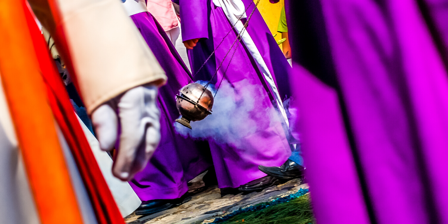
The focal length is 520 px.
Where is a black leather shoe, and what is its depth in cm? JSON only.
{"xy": [160, 204], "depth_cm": 239.9}
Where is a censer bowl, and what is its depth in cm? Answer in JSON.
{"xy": [193, 104], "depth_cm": 213.4}
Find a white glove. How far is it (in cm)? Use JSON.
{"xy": [131, 129], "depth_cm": 110.0}
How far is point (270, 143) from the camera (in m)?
2.399
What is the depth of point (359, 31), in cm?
119.2
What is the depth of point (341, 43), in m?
1.210
